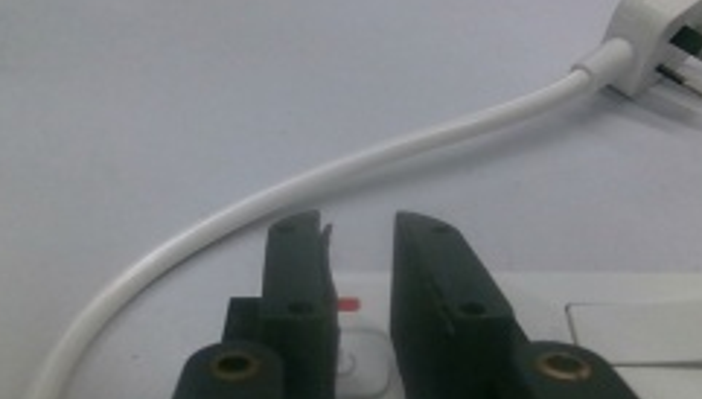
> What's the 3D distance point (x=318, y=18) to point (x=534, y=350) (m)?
0.213
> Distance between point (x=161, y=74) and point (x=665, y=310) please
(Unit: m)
0.185
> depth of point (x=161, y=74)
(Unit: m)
0.236
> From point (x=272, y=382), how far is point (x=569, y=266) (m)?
0.116
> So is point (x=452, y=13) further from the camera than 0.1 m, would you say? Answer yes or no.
yes
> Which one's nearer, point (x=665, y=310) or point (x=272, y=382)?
point (x=272, y=382)
